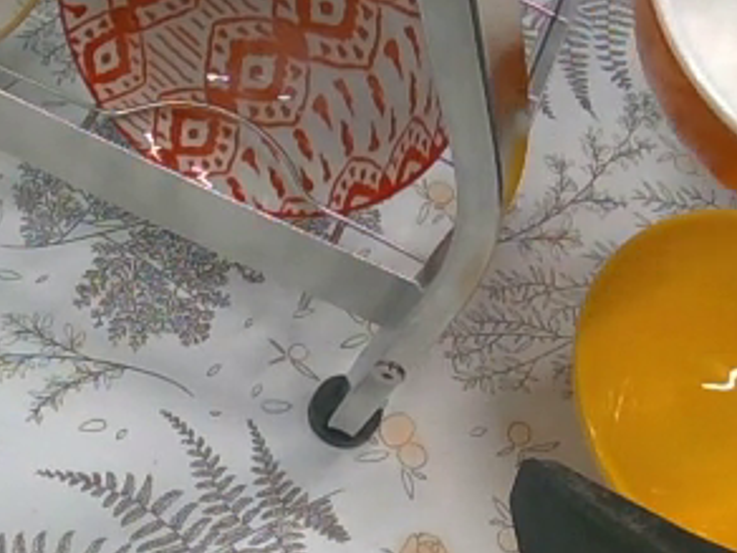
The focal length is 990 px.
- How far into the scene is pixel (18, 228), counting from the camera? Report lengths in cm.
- about 32.5cm
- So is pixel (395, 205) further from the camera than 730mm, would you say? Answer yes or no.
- no
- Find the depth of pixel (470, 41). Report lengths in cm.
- about 16.2cm
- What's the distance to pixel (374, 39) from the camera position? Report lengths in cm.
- about 28.2cm
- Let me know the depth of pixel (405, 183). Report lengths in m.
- about 0.288m
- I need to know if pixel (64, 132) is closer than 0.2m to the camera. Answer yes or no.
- no
